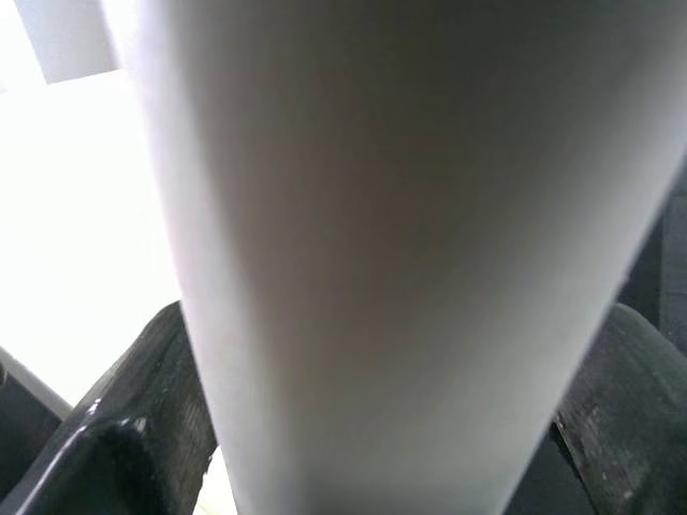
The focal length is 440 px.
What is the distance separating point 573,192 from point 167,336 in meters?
0.06

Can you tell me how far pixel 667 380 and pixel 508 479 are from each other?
0.089 ft

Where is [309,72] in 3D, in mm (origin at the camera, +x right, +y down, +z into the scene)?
(-3, -16, 39)

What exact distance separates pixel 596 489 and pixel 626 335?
0.98 inches

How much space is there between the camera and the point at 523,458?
0.07m

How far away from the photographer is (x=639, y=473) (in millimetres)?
60

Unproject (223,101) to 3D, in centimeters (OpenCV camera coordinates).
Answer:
(-1.2, -1.5, 4.2)

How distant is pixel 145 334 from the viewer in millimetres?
68

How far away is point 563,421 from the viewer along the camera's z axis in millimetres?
72

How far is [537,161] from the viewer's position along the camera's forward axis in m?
0.04

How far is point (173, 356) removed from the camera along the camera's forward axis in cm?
6.4

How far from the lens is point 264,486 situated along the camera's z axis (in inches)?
2.59

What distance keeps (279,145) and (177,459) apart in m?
0.05

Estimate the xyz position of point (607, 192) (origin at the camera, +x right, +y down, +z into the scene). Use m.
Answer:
(0.026, -0.006, 0.043)

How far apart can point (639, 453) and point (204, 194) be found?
6.7 centimetres

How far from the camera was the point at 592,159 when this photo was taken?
0.132ft

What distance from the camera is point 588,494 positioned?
6.8 centimetres
